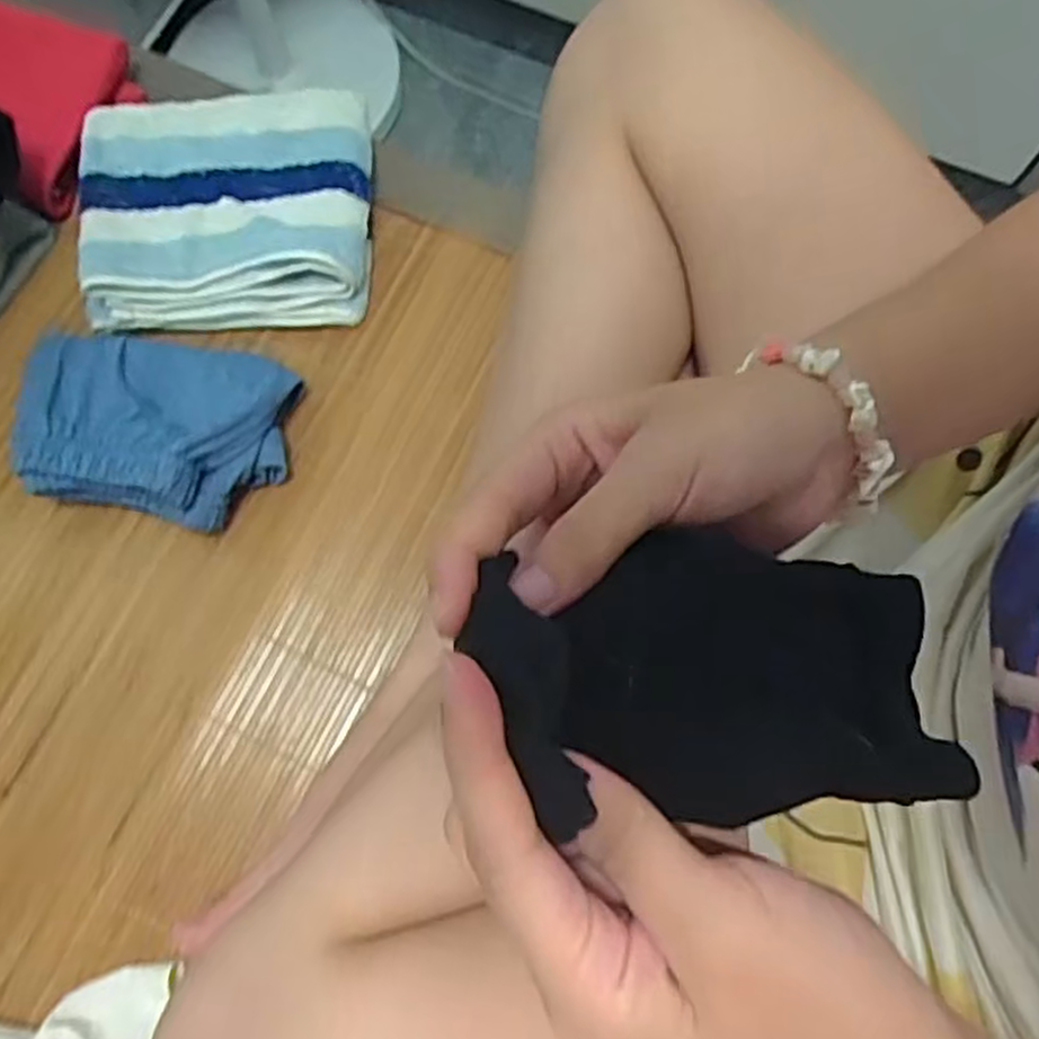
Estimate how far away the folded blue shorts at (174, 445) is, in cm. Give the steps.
Edges: (14, 408), (288, 456)
Actual size ≈ 16.3 cm
Apparent size = √((288 - 14)² + (456 - 408)²) = 278 px
Focal length ≈ 850 px
Distance = focal length × actual size / apparent size = 850 × 16.3 / 278 = 49.8 cm
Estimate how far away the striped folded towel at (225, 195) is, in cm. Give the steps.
Edges: (79, 209), (372, 209)
Actual size ≈ 18.7 cm
Apparent size = 372 - 79 = 293 px
Distance = focal length × actual size / apparent size = 850 × 18.7 / 293 = 54.2 cm
